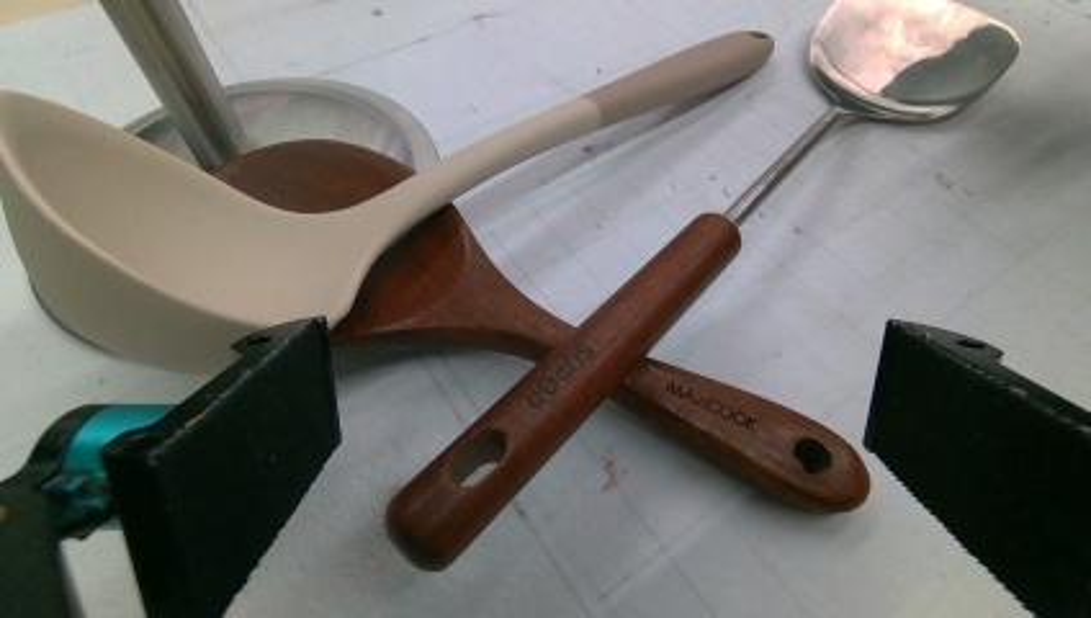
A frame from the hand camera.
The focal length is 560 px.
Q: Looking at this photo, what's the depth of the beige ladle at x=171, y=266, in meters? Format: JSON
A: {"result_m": 0.141}
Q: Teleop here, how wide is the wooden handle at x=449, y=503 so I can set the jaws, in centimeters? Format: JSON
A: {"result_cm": 1.7}
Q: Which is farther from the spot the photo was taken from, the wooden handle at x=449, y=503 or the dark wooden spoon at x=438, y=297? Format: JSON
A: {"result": "dark wooden spoon"}
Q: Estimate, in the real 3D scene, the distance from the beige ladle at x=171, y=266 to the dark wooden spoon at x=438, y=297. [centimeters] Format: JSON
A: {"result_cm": 6.8}
